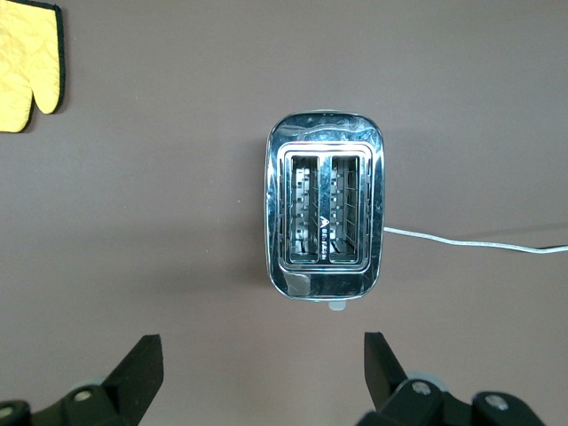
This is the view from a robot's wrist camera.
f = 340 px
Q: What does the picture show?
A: A shiny two-slot toaster with a white cord sits on a grayish-brown surface, with part of a yellow oven mitt in the top left corner and black gripper fingers at the bottom.
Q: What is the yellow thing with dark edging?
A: It's an oven mitt, partly out of view.
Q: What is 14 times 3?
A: 14 times 3 is 42.
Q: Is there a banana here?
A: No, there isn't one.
Q: Range to the toaster seen at <324, 213>?
A: About 17 inches.
Q: Estimate the camera's range to the surface at <145, 326>.
A: 26 inches from the camera.
Q: What is the depth value of the surface at <365, 38>?
A: Depth: 23 inches.
